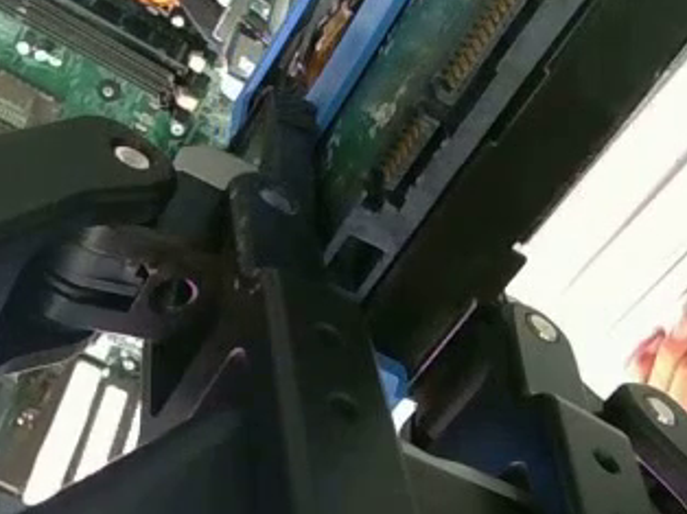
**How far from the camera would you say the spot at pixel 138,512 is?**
Maybe 7 centimeters.

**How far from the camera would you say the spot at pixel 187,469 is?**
Maybe 8 centimeters.

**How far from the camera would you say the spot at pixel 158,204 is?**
Maybe 11 centimeters.

